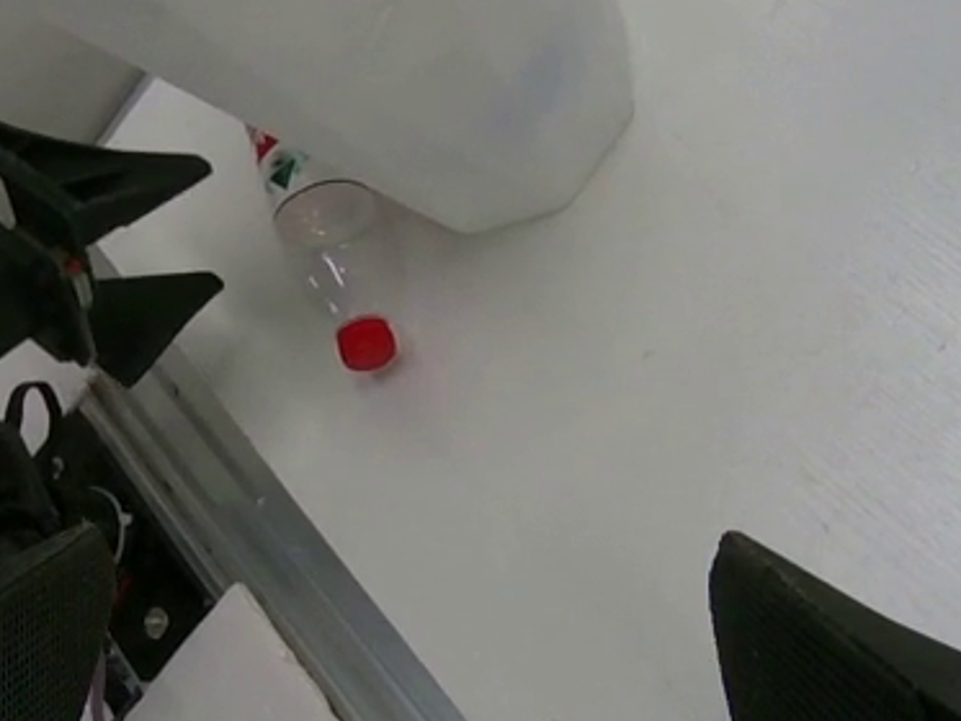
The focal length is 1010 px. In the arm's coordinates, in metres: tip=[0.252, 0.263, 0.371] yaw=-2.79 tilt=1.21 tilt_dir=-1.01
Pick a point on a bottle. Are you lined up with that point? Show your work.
Bottle: pixel (333, 235)
Spot straight below the gripper: (818, 659)
Error right in the image: about -0.235 m
Error up in the image: about 0.237 m
Image right, in the arm's axes = (cos(yaw), sin(yaw)) = (cos(-2.79), sin(-2.79)) = (-0.939, -0.344)
Image up, in the arm's axes = (-sin(yaw), cos(yaw)) = (0.344, -0.939)
Move = error right * image right + error up * image up = -0.235 * (-0.939, -0.344) + 0.237 * (0.344, -0.939) = (0.302, -0.142) m
New position = tip + move = (0.252, 0.263) + (0.302, -0.142) = (0.554, 0.121) m
Length of the move = sqrt(0.302^2 + (-0.142)^2) = 0.334 m
Lined up (within 0.02 m)? 0.334 >= 0.02, so no
